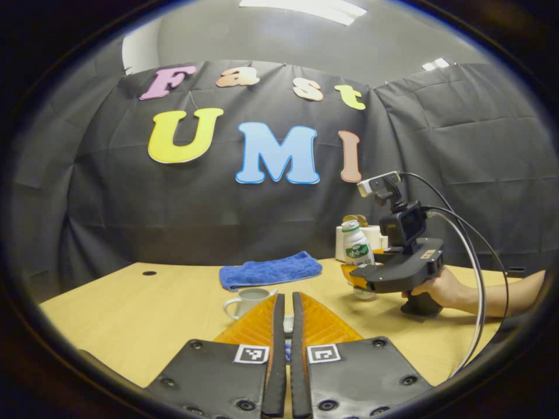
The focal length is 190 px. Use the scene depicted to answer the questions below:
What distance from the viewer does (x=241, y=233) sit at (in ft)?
2.426

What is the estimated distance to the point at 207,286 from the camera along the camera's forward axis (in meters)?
0.494

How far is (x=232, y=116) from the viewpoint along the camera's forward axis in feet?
2.466

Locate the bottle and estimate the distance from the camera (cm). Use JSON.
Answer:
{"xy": [356, 244], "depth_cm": 30.8}

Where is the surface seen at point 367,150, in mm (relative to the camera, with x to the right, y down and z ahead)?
(488, -380, 924)

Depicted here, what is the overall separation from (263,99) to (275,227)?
0.721m

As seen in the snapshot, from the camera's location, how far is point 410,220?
0.234 meters

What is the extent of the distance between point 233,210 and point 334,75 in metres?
1.261

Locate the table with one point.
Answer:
[145,314]

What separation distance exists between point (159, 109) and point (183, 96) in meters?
0.144

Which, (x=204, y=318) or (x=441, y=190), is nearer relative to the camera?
(x=204, y=318)

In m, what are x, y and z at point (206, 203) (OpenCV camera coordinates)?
(-0.290, -0.028, 0.708)

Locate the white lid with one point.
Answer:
[287,324]

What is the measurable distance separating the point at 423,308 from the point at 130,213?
1012 mm

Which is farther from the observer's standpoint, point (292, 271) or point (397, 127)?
point (397, 127)

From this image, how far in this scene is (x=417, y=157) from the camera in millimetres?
802

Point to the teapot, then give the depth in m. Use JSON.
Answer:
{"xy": [248, 300], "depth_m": 0.282}

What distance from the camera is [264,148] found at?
30.16 inches

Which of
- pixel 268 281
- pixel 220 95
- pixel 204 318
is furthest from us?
pixel 220 95

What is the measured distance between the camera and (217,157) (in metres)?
0.719

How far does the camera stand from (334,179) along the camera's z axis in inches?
33.28
